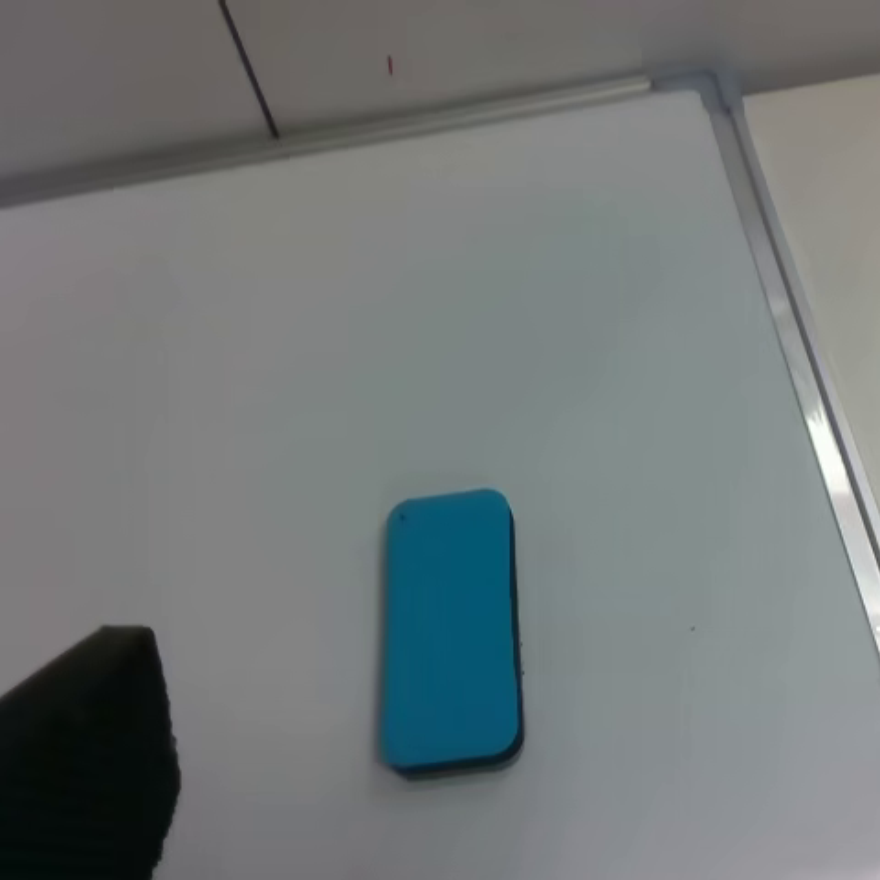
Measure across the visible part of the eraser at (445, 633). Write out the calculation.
True span ≈ 5.2 cm
Opposite edges: (382, 636), (517, 631)
Span in pixels = √((517 − 382)² + (636 − 631)²) = 135 px
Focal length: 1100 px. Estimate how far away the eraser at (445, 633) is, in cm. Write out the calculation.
Depth = focal length × true span / span in pixels = 1100 × 5.2 / 135 = 42.4 cm
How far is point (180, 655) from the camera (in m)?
0.43
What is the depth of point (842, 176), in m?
0.56
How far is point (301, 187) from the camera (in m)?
0.61
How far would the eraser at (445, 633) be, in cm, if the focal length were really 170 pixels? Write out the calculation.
Depth = focal length × true span / span in pixels = 170 × 5.2 / 135 = 6.5 cm
